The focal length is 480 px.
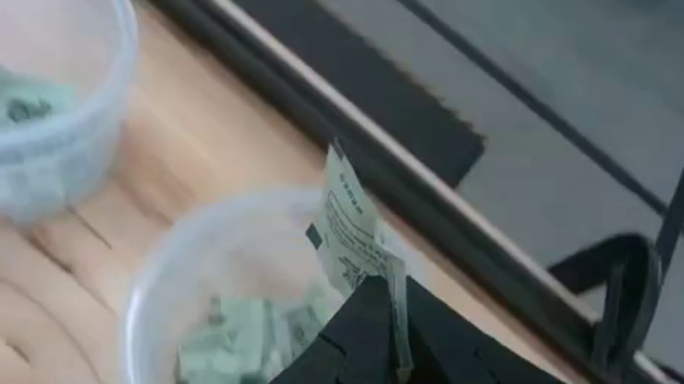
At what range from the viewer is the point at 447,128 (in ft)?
5.126

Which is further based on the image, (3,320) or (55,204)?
(55,204)

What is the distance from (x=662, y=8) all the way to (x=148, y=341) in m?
2.955

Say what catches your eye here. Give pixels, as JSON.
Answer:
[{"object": "packet", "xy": [362, 271]}]

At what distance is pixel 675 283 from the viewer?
1.541 meters

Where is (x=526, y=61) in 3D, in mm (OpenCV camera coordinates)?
(705, -497, 1861)

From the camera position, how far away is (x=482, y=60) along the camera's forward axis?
178.1cm

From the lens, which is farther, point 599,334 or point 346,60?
point 346,60

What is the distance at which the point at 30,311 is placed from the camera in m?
0.206

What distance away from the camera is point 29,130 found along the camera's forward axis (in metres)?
0.157

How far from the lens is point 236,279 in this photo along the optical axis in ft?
0.795

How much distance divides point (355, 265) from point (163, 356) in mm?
142

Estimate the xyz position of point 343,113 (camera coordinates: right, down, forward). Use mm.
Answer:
(1, -47, 295)

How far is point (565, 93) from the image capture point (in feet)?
6.036

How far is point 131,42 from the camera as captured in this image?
18.6 centimetres

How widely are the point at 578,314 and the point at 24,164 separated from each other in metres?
0.286

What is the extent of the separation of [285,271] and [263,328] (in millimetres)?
34

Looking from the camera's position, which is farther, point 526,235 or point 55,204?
point 526,235
